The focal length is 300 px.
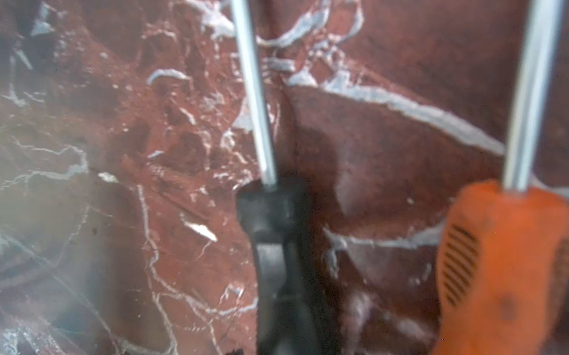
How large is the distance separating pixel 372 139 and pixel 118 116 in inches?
3.71

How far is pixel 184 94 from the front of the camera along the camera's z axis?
0.100 metres

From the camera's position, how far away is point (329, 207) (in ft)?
0.290

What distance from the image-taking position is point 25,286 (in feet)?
0.694

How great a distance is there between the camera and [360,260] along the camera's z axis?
89mm

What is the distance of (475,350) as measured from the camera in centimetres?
6.1

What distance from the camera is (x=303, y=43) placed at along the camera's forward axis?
7.8 cm

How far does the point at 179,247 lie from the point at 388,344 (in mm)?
87

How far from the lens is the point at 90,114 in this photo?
0.405 ft

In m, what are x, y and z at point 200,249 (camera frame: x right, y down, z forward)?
(-0.034, 0.027, 0.119)

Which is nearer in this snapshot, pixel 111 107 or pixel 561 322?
pixel 561 322

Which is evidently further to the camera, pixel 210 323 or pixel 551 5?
pixel 210 323

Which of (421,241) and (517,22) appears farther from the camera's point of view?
(421,241)

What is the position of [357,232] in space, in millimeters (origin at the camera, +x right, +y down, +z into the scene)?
(22, 15, 87)

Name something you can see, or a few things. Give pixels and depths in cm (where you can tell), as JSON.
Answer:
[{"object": "black-handled screwdriver", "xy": [290, 304]}, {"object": "orange-handled screwdriver", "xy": [499, 286], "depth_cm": 5.4}]

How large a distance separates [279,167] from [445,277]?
0.052m

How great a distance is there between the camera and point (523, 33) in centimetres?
5.9

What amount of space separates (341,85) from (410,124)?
19mm
